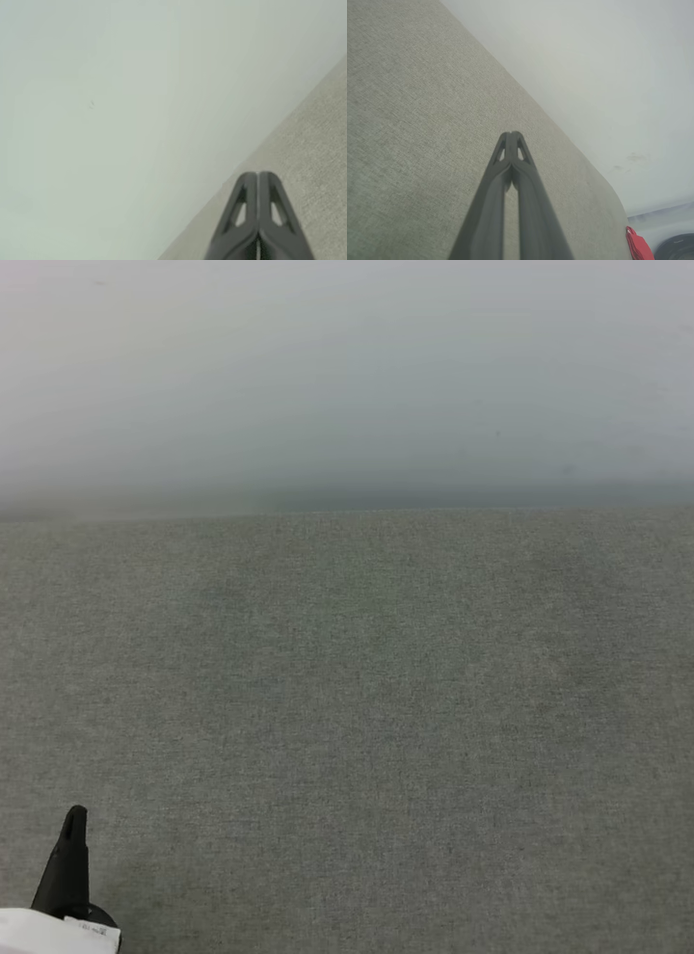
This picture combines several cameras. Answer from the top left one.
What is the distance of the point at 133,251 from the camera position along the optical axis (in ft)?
3.097

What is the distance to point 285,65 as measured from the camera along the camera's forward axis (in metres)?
0.612

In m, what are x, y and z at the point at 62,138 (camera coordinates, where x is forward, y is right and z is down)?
(0.799, -0.231, 0.021)

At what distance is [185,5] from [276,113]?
25.8 centimetres

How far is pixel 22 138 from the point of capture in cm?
82.1

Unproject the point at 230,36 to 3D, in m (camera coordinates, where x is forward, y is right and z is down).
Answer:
(0.615, 0.103, -0.166)

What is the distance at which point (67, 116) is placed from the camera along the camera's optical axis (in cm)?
77.0

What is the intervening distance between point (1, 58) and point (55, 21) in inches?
5.53

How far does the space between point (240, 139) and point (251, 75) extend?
0.459 ft

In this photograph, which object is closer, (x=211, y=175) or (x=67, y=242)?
(x=211, y=175)

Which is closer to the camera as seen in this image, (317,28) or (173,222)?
(317,28)

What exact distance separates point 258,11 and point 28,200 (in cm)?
70.5

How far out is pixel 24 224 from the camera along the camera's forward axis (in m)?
0.963

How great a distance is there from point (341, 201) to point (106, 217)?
741 mm

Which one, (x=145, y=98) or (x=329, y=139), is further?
(x=145, y=98)

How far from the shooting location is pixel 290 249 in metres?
0.069

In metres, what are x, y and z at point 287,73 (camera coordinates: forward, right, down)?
(0.619, 0.210, -0.109)

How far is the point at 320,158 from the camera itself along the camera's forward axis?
0.294 meters

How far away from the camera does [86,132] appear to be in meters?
0.779

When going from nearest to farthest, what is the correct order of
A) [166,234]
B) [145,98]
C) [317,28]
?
[317,28]
[145,98]
[166,234]

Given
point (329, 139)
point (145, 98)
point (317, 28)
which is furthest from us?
point (145, 98)

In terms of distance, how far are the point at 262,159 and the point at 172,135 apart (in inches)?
13.15

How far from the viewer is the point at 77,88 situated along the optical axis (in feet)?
2.403
